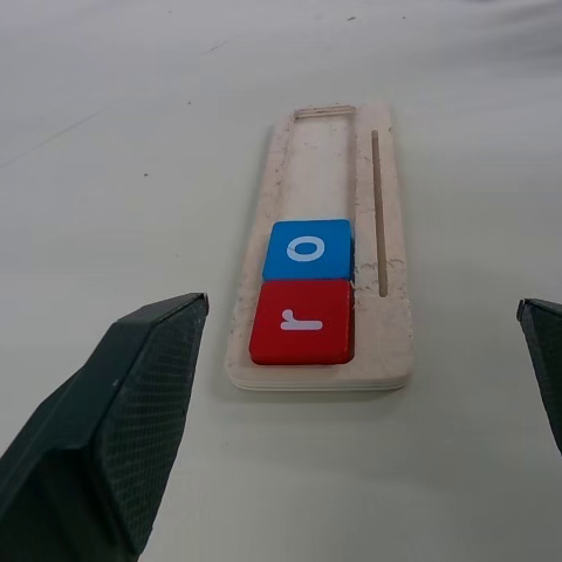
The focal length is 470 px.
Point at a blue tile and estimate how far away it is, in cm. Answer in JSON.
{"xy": [306, 248], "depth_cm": 17.4}
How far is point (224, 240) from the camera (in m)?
0.21
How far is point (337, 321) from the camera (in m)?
0.15
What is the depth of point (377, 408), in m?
0.15
